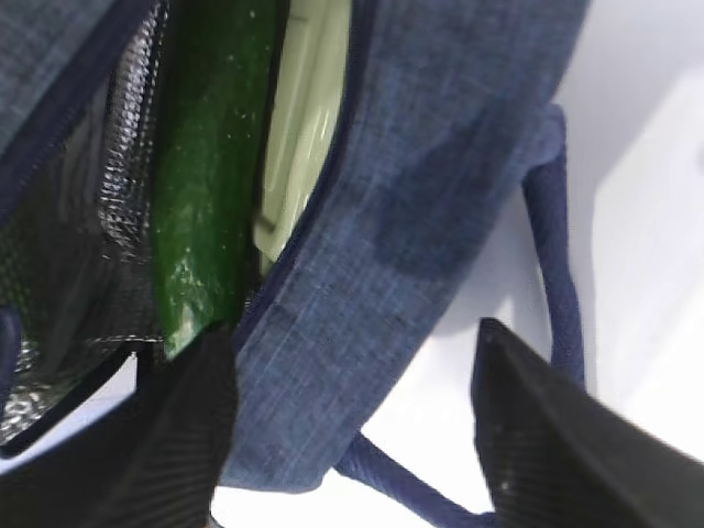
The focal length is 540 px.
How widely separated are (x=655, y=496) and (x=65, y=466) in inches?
2.74

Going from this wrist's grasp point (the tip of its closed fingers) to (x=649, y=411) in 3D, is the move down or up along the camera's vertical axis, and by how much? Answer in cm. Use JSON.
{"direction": "down", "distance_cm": 2.8}

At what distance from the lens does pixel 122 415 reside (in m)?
0.082

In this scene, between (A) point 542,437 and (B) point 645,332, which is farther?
(B) point 645,332

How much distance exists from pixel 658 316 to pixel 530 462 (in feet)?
0.372

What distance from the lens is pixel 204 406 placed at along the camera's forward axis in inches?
3.81

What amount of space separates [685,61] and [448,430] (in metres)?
0.169

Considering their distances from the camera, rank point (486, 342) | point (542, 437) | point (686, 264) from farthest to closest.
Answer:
point (686, 264) → point (486, 342) → point (542, 437)

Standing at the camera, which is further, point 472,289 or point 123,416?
point 472,289

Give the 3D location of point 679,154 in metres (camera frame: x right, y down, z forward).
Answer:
(0.103, -0.028, 0.172)

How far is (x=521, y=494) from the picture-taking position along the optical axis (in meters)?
0.089

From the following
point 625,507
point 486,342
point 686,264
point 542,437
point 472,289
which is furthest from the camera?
point 472,289

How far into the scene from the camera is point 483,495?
0.224m

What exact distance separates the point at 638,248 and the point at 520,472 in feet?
0.387

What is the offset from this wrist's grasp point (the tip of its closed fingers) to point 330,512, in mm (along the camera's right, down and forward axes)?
(-12, 124, 182)

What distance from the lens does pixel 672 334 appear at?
0.170m

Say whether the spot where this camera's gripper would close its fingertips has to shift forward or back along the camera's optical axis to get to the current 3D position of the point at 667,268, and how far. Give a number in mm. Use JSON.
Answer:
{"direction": "forward", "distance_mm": 51}

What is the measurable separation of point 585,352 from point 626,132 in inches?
3.05

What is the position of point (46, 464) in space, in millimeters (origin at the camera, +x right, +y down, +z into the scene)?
(-39, 28, 69)

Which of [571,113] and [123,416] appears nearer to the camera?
[123,416]

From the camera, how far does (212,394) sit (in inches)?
4.00

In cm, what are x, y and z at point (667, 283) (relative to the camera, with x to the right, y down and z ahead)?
(9.9, 1.2, 17.2)

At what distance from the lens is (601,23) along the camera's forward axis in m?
0.196

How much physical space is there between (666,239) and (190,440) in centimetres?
15.5

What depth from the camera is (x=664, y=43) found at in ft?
0.583

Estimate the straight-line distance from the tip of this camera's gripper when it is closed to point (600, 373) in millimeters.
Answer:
111

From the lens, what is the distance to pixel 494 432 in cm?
10.2
